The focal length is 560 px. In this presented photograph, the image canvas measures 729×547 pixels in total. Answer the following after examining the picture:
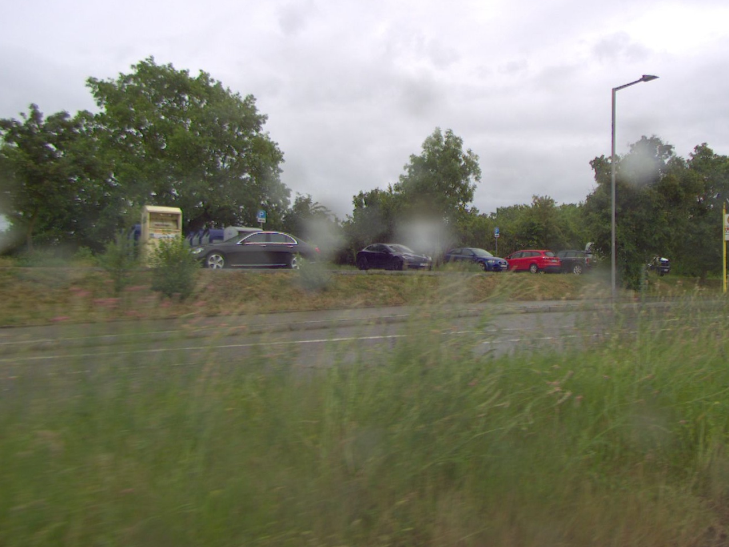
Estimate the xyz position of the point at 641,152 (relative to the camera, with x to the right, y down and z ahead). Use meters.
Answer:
(12.46, -5.19, 24.35)

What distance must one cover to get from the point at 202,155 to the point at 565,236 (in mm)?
27293

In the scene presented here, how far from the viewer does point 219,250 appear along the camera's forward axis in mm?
18916

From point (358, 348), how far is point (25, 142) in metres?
18.9

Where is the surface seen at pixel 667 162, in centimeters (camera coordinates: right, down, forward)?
(1324, -467, 2364)

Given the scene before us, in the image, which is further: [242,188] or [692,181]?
[242,188]

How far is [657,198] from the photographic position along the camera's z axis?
23.9 meters

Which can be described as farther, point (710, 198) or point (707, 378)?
point (710, 198)

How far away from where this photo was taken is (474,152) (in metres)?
29.3

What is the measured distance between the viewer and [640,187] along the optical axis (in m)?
22.5

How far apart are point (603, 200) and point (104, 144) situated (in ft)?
76.0

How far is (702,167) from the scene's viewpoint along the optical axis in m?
26.2

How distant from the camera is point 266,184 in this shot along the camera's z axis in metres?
30.1

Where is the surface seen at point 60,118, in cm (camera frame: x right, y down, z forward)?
(-983, -484, 1892)

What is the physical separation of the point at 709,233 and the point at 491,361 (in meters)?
27.2

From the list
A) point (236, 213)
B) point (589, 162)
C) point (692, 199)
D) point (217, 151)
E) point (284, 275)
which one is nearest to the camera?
point (284, 275)

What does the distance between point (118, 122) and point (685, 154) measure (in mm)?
27487

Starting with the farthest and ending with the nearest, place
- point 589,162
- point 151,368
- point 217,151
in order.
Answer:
point 217,151 → point 589,162 → point 151,368

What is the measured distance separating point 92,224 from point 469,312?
26897 millimetres

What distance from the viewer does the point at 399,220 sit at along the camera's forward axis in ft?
111

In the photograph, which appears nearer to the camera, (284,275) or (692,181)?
(284,275)

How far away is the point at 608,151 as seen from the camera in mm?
22050

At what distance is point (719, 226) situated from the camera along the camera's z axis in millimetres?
25137
